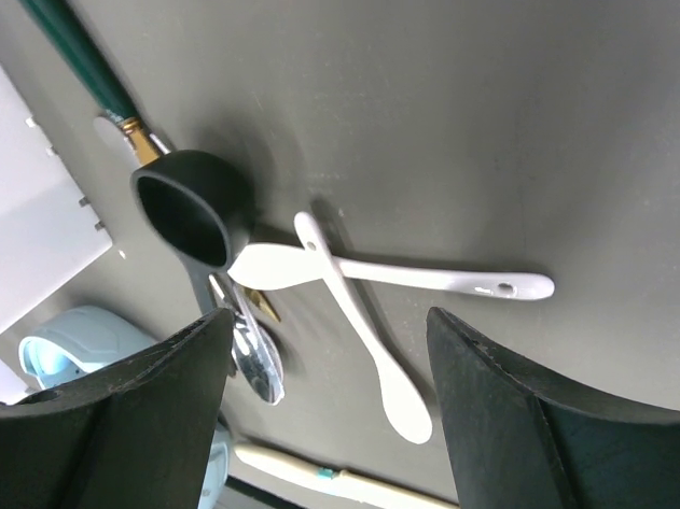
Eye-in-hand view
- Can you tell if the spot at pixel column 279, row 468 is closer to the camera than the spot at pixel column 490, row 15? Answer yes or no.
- no
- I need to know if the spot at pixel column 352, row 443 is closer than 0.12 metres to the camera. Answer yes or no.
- no
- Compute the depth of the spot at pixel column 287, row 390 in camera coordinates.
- Roughly 0.264 metres.
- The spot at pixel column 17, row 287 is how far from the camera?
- I'd say 0.207 metres.
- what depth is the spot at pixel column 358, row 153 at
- 0.137 metres.
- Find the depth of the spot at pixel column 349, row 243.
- 0.163 metres or so.
